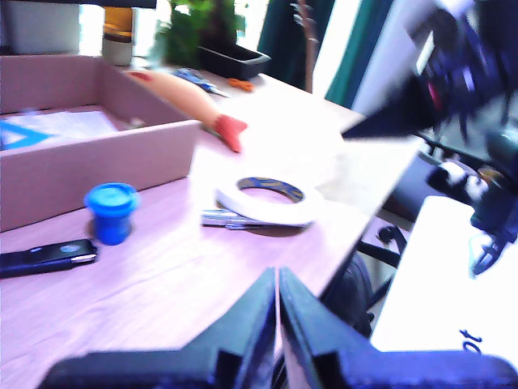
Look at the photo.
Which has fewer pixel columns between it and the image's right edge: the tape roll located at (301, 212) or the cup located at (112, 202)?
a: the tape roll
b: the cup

a

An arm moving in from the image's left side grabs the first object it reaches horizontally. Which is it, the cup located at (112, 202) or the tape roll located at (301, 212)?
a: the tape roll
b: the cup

b

